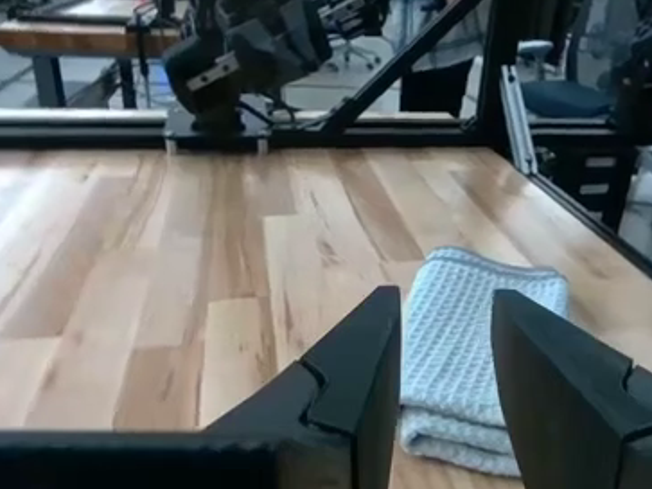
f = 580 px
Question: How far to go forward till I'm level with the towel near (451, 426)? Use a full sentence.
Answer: Along the tool axis, the towel near (451, 426) sits beyond the tool tip by 150 millimetres.

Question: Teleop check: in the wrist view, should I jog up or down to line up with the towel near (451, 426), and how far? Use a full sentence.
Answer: Viewed through the wrist-mounted camera, the towel near (451, 426) is displaced vertically from the gripper's boresight by 145 millimetres down.

